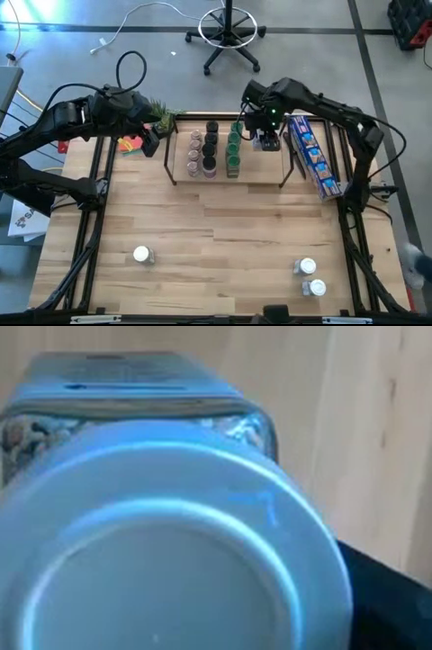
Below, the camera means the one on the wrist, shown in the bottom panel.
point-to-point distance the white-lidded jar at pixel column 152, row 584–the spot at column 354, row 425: 0.213 m.
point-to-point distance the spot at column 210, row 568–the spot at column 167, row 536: 0.006 m.
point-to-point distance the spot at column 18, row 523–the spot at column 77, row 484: 0.008 m.
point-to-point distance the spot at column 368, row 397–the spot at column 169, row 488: 0.214 m.
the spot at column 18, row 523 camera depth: 0.068 m.
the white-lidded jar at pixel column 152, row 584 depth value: 0.072 m.
